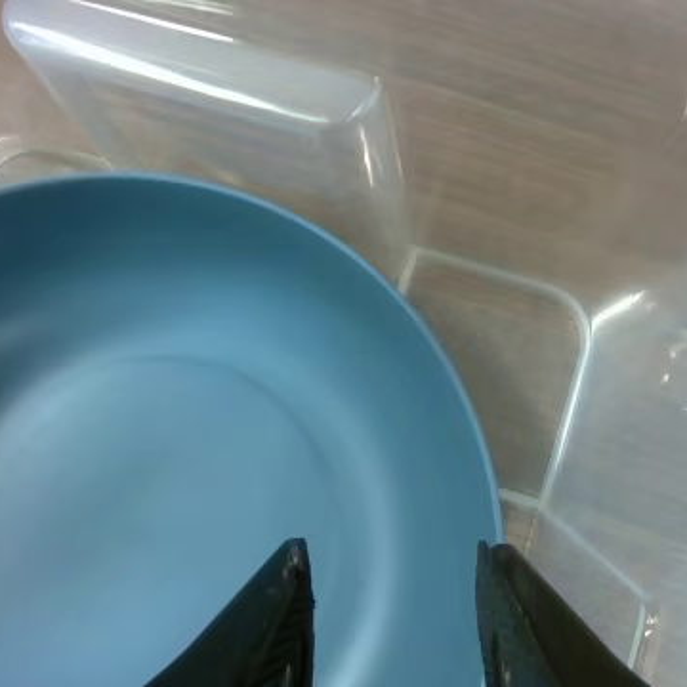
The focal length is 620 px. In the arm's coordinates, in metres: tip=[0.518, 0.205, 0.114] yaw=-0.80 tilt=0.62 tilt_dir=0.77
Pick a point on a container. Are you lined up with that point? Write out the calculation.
Container: pixel (634, 178)
Spot straight below the gripper: (410, 517)
Offset right in the image ≈ 0.084 m
Offset up in the image ≈ 0.123 m
Image right, in the arm's axes = (cos(yaw), sin(yaw)) = (cos(-0.80), sin(-0.80)) = (0.697, -0.717)
Image up, in the arm's axes = (-sin(yaw), cos(yaw)) = (0.717, 0.697)
Move = offset right * image right + offset up * image up = 0.084 * (0.697, -0.717) + 0.123 * (0.717, 0.697) = (0.147, 0.026) m
New position = tip + move = (0.518, 0.205) + (0.147, 0.026) = (0.665, 0.231) m
Distance to move = sqrt(0.147^2 + 0.026^2) = 0.149 m
Lined up (within 0.02 m)? 0.149 >= 0.02, so no
